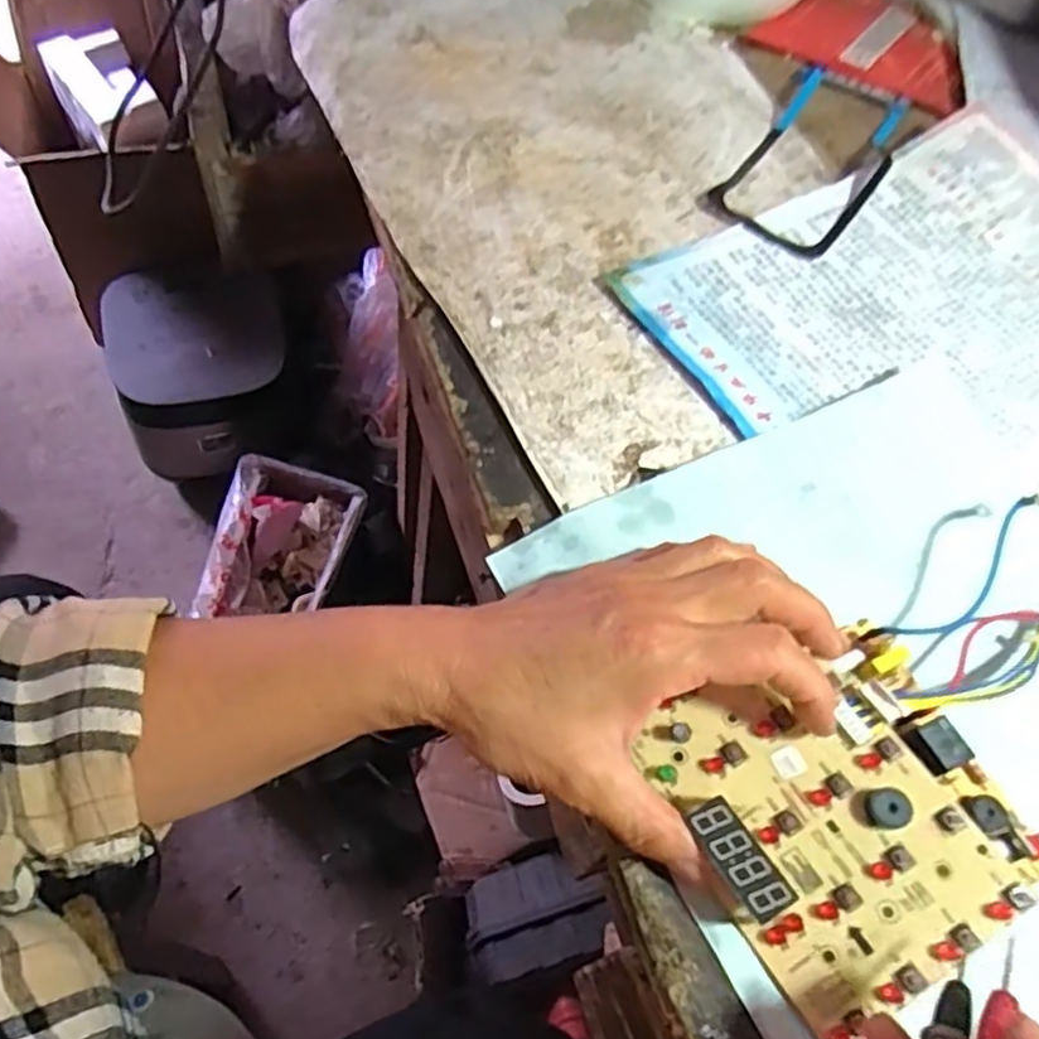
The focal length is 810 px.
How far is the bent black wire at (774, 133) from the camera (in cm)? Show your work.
Opposite edges: (901, 100), (784, 251)
Physical size ≈ 12.1 cm
Size in the image = sqrt((901 - 784)^2 + (251 - 100)^2) = 191 px
Distance = focal length * physical size / size in the image = 810 * 12.1 / 191 = 51.3 cm
